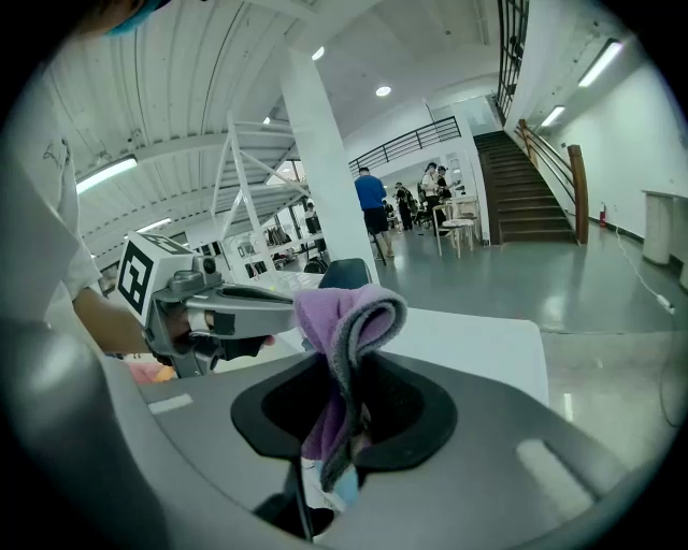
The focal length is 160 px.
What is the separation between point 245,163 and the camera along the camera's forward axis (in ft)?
3.659

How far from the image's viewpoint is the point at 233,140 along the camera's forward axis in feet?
2.275

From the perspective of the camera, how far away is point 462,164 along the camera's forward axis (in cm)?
261.7

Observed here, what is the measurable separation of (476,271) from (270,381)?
1934 mm

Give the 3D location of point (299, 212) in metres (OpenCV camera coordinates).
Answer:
(-1.924, -2.456, 6.272)

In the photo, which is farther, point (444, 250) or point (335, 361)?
point (444, 250)

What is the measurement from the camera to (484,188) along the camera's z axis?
1.624 meters

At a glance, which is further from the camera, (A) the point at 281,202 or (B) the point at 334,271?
(A) the point at 281,202

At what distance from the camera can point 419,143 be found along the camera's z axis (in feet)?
14.859

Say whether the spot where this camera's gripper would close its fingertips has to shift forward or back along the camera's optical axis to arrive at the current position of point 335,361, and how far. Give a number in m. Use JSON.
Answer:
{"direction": "back", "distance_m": 0.021}

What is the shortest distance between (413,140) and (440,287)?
19.823 ft

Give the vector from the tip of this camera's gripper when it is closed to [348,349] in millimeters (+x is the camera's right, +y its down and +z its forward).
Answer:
(8, -8, -19)

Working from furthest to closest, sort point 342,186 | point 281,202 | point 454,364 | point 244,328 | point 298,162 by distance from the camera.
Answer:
point 298,162
point 281,202
point 342,186
point 454,364
point 244,328

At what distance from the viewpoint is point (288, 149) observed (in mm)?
1198

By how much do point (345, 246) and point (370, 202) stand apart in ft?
5.116

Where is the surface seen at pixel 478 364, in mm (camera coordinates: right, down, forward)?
(321, 225, 295)

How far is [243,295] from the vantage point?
166mm

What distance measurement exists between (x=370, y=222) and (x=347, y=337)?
262.0cm

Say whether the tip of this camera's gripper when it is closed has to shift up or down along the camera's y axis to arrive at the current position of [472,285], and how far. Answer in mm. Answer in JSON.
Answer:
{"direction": "down", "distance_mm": 67}

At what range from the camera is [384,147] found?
17.202 feet

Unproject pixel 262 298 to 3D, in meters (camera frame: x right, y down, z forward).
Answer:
(-0.091, 0.028, 0.164)

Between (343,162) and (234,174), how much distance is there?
1049 mm

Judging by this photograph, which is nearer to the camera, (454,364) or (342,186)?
(454,364)

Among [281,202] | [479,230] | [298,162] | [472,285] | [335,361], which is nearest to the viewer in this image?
[335,361]

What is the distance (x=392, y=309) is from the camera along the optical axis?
0.091 meters

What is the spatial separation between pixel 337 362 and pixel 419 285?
171.5 centimetres

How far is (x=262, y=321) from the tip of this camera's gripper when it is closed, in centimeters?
7.1
